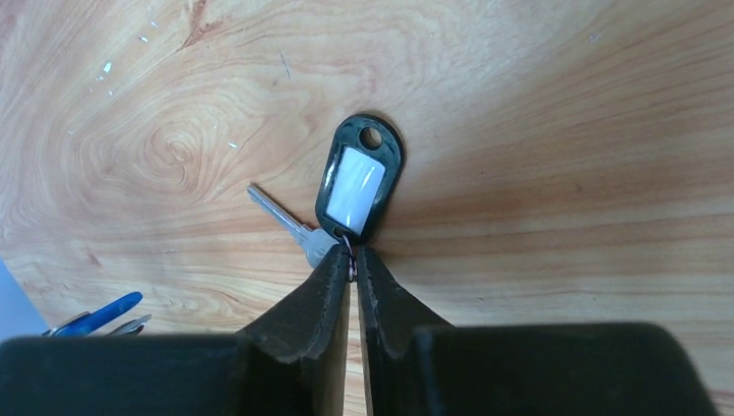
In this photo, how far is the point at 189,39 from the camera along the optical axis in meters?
0.150

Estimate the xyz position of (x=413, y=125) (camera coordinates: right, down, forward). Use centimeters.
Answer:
(1.2, -2.2, 11.6)

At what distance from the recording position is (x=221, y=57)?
146 mm

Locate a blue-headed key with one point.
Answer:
(97, 315)

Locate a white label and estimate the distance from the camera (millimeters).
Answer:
[359, 176], 130 millimeters

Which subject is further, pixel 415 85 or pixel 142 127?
pixel 142 127

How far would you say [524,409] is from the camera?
0.031m

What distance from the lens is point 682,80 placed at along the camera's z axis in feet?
0.262

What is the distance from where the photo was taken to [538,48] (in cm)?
9.1

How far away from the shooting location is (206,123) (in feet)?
0.550

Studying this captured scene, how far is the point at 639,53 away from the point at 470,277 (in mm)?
72

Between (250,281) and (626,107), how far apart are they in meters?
0.170

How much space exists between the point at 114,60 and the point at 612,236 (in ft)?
0.649

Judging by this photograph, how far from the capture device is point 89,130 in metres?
0.229

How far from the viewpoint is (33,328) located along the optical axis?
0.611 metres

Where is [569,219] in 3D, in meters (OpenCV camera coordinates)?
(0.048, 0.003, 0.104)

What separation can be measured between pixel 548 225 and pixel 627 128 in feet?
0.096

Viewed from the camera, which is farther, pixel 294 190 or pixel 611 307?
pixel 294 190

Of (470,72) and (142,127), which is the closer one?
(470,72)

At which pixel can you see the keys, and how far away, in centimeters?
(290,226), 16.4 centimeters
